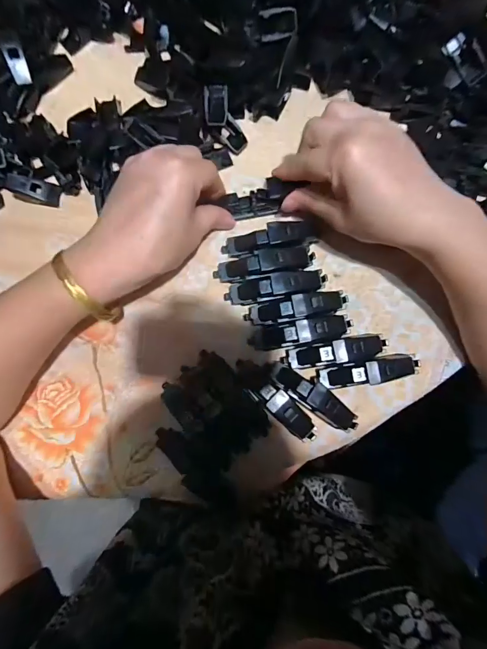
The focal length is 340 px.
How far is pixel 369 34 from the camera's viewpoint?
28.2 centimetres

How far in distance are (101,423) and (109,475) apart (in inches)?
1.65

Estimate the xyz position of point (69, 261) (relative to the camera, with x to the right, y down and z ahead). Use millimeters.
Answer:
(-110, -40, 215)

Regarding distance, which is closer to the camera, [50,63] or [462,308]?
[462,308]

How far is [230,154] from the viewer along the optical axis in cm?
29.8

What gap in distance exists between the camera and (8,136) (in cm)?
30.0

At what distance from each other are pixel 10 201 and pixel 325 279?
0.927 ft

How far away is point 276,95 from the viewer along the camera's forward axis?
28.5 centimetres

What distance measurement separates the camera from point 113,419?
0.914 ft

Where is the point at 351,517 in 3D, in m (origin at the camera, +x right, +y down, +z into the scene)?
(0.113, 0.202, 0.356)

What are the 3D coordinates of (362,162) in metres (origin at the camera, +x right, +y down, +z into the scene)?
(0.072, -0.099, 0.207)

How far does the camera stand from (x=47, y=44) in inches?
12.16

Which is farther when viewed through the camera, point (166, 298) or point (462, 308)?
point (166, 298)

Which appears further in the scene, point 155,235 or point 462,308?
point 462,308

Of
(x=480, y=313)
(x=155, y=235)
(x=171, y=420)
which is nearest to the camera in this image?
(x=155, y=235)

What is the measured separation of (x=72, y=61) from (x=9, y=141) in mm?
96

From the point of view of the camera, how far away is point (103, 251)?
0.213 meters

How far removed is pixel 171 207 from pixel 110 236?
0.139ft

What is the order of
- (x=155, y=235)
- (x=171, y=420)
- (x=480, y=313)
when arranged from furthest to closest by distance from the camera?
(x=171, y=420), (x=480, y=313), (x=155, y=235)

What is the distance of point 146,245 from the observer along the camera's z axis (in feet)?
0.704

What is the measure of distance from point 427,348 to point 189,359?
197 mm

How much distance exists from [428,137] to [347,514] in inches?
14.38

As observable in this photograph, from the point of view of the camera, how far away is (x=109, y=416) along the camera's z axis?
27.9 centimetres
